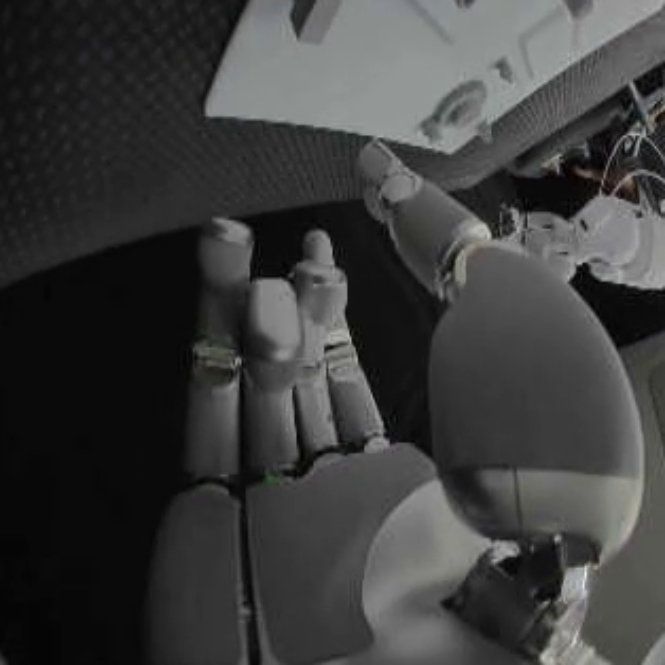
Is the spot at (361, 54) more in the foreground than the spot at (301, 104)? (Y/N) Answer: Y.
If I'm looking through this camera, how far away is the spot at (536, 164) (mm)? A rough figure will do. Answer: Approximately 1214 millimetres.
Can you tell me which is farther away, the spot at (435, 130) or the spot at (450, 11)? Answer: The spot at (435, 130).
depth from camera for the spot at (621, 255)
(in mm) A rough figure will do. Answer: Approximately 280 millimetres.
How far is the spot at (450, 11) located from the spot at (435, 130) (mm)? A rough figure will do. Answer: Approximately 153 millimetres.
Depth to the spot at (312, 191), please. (in mm) A rough figure will do. Answer: Approximately 328 millimetres.
